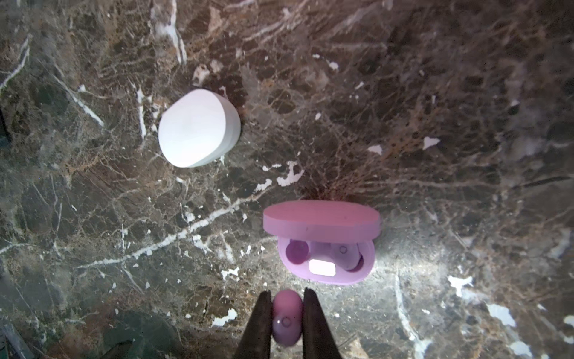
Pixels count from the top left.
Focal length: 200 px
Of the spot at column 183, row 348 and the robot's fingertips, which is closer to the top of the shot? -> The robot's fingertips are nearer the top of the shot than the spot at column 183, row 348.
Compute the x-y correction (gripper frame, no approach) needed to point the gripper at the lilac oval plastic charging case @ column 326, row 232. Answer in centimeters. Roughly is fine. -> The in-plane displacement from the gripper axis to the lilac oval plastic charging case @ column 326, row 232 amounts to 2 centimeters to the right and 3 centimeters up.
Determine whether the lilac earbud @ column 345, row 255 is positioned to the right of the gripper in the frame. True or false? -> True
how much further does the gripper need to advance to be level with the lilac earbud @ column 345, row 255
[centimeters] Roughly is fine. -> Projected onto the approach axis, the distance from the fingertips to the lilac earbud @ column 345, row 255 comes to 2 centimeters.
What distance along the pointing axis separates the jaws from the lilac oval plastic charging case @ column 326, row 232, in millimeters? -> In the pointing direction, the distance still to close between the jaws and the lilac oval plastic charging case @ column 326, row 232 is 6 millimeters.
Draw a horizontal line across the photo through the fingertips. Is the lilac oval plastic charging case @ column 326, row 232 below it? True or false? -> False.
